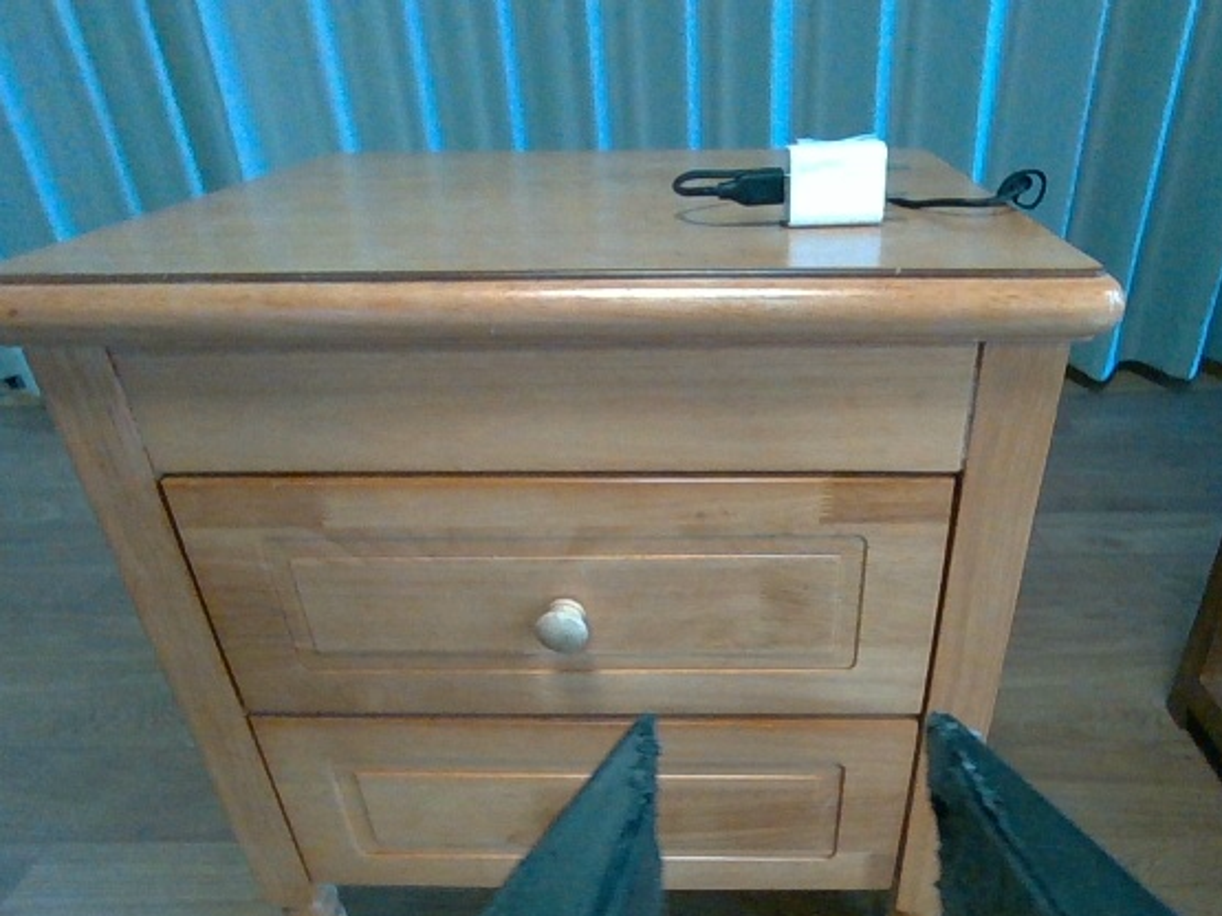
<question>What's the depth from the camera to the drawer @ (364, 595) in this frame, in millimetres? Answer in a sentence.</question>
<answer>The drawer @ (364, 595) lies at roughly 442 mm from the camera.</answer>
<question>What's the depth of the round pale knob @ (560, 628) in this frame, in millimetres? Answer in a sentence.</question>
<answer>The round pale knob @ (560, 628) lies at roughly 429 mm from the camera.</answer>
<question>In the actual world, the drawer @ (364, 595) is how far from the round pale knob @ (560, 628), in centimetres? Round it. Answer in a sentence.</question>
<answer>The drawer @ (364, 595) and the round pale knob @ (560, 628) sit about 10 cm from each other.</answer>
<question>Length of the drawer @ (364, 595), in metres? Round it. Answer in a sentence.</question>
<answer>The true length of the drawer @ (364, 595), not its pixel size, is 0.37 m.</answer>
